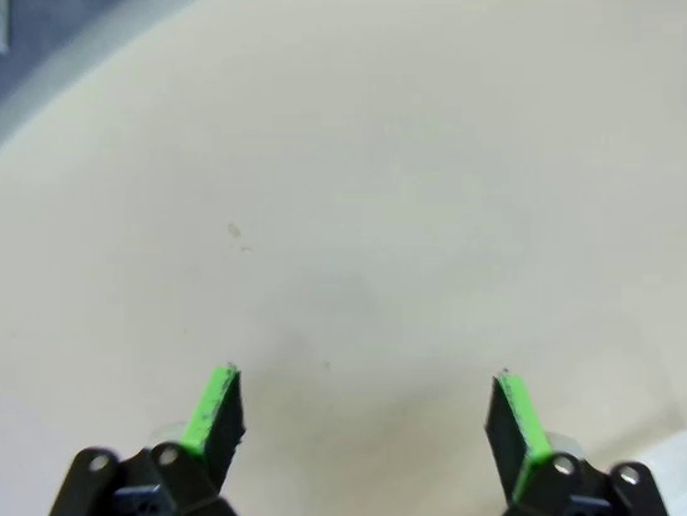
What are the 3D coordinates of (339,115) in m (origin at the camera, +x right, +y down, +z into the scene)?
(-0.002, -0.085, 0.262)

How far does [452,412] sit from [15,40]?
1.513 metres

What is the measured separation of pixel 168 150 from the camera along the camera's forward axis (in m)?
0.259

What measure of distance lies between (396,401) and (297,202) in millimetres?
126

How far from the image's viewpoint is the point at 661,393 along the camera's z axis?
242mm

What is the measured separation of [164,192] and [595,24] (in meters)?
0.320

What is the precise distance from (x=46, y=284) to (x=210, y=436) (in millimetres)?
219

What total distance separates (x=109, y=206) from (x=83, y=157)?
42 mm

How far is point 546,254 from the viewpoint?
0.828ft

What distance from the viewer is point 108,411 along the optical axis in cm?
24.5

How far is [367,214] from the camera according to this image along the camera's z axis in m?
0.256

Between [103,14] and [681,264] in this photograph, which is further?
[103,14]

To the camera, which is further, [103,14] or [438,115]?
[103,14]

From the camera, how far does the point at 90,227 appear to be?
25.6 centimetres

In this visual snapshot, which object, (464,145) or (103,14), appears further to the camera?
(103,14)

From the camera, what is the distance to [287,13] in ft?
0.880

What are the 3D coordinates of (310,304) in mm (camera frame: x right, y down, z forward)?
(-18, 26, 251)

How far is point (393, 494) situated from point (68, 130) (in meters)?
0.313

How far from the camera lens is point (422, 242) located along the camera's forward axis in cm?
25.4

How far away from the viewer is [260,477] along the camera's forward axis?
9.49 inches

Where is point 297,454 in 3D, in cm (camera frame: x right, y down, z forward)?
(-2.6, 11.2, 24.2)
